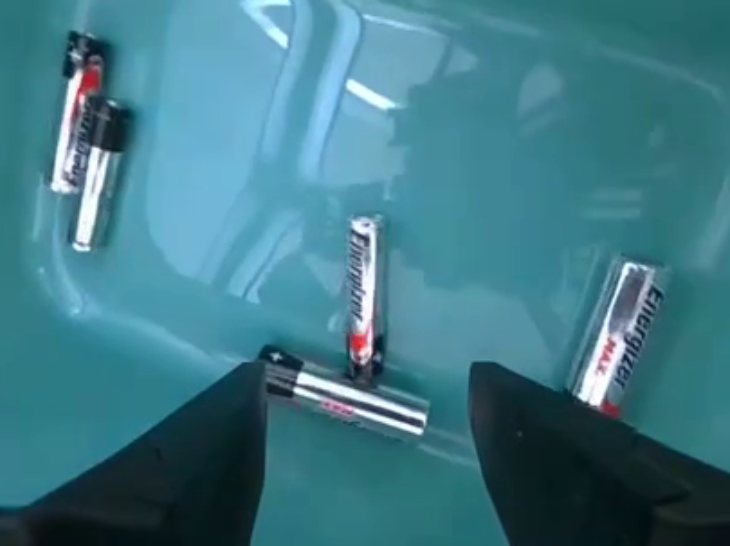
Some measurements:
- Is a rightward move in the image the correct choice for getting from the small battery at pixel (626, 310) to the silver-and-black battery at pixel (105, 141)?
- No
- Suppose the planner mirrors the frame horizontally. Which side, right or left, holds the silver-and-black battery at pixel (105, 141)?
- Right
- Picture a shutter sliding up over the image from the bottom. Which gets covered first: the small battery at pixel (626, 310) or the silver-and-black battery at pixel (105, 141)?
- The small battery
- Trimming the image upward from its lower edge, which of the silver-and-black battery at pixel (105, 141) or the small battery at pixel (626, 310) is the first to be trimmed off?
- The small battery
